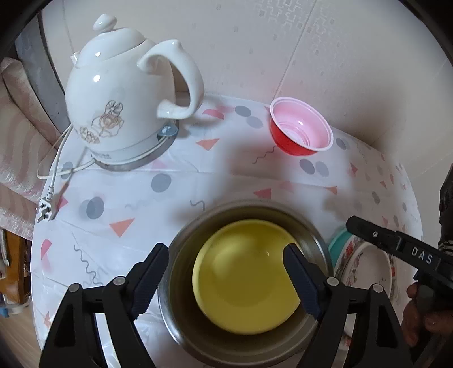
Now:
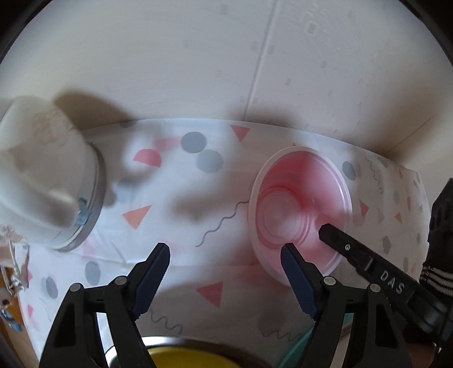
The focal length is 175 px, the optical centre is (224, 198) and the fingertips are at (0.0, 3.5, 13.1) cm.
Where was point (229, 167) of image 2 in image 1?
[266, 126]
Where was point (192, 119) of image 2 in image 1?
[239, 98]
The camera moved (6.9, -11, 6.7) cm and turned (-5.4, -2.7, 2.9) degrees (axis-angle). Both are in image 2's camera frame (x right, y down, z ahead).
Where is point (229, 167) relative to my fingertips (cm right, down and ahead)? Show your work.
Match in image 1: (266, 126)
Lens distortion: too large to triangulate
Depth by eye ≈ 17.5 cm
Right of the camera = (x - centre x) * depth / focal length = (229 - 224) * 17.5 / 175 = 0.5 cm
Down from the camera = (y - centre y) * depth / focal length = (167 - 198) * 17.5 / 175 = -3.1 cm
From the fingertips = (right, down, depth) - fingertips = (0.5, -3.1, 17.5) - (0.0, 3.5, 13.1) = (0.5, -6.6, 4.4) cm
Between the fingers? no
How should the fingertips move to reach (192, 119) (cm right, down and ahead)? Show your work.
Match in image 1: (239, 98)
Lens distortion: too large to triangulate
Depth by eye ≈ 18.9 cm
Right of the camera ≈ -3.9 cm
Down from the camera ≈ -9.4 cm
From the fingertips = (right, down, depth) - fingertips = (-3.9, -9.4, 18.9) - (0.0, 3.5, 13.1) = (-3.9, -12.9, 5.8) cm
Between the fingers? no
